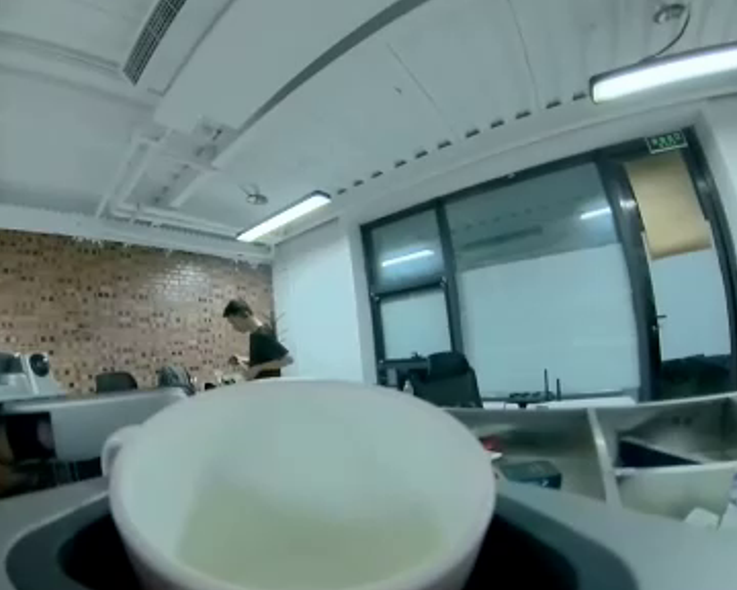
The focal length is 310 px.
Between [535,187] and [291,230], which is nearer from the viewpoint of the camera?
[535,187]

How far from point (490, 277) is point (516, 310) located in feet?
1.333

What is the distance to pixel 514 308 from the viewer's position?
2.896 meters

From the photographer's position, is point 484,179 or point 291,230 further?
point 291,230

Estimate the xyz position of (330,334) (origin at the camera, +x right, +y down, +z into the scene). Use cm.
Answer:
(-44.4, 47.4, 363.1)

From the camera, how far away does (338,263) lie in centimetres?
364.1

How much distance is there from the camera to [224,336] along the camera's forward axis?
347.5 centimetres

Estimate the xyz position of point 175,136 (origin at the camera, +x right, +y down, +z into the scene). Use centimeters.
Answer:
(-145.0, -128.6, 199.7)

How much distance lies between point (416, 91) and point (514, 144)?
1.034 meters

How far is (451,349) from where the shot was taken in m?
3.111

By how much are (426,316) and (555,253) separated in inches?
54.99

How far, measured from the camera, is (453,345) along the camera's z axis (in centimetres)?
307.7

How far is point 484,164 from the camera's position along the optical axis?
2920 mm

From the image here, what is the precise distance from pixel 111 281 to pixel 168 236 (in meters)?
0.808

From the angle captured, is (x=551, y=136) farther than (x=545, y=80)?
Yes

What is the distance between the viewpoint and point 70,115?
1.354 metres

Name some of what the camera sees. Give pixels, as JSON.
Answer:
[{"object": "white cup", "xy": [301, 519]}]

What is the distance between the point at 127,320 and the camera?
8.360ft
